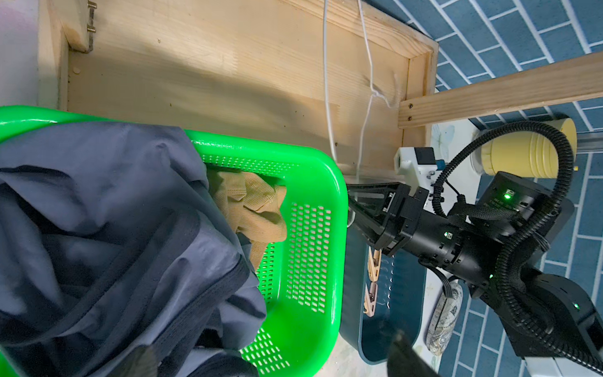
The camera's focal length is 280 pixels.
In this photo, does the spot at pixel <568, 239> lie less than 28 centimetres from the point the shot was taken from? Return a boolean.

False

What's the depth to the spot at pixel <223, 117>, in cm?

34.9 centimetres

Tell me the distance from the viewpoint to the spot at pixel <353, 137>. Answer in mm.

486 millimetres

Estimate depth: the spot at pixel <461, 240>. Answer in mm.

316 millimetres

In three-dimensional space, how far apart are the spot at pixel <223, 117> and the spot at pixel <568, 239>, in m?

0.779 metres

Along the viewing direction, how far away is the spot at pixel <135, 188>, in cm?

20.4 centimetres

